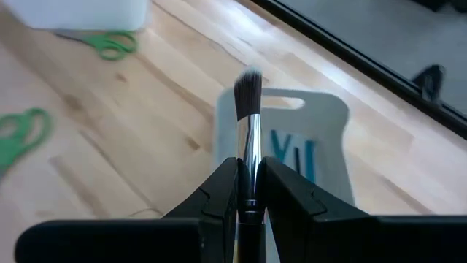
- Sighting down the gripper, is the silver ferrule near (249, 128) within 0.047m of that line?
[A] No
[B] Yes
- [B] Yes
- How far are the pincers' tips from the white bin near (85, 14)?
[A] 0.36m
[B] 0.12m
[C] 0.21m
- [A] 0.36m
